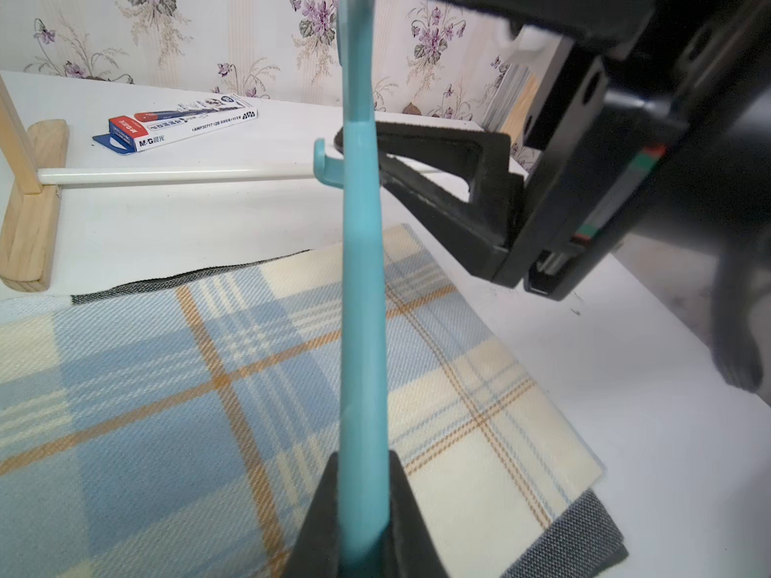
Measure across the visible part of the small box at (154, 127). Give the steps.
Physical size ≈ 19.7 cm
Opposite edges: (97, 141), (251, 104)
Apparent size = √((251 − 97)² + (141 − 104)²) = 158 px
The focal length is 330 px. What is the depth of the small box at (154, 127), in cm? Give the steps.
Distance = focal length × physical size / apparent size = 330 × 19.7 / 158 = 41.1 cm
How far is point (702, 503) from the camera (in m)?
0.283
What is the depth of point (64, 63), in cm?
45.6
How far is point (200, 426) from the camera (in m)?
0.195
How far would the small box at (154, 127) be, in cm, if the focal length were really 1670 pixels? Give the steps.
Distance = focal length × physical size / apparent size = 1670 × 19.7 / 158 = 208.2 cm
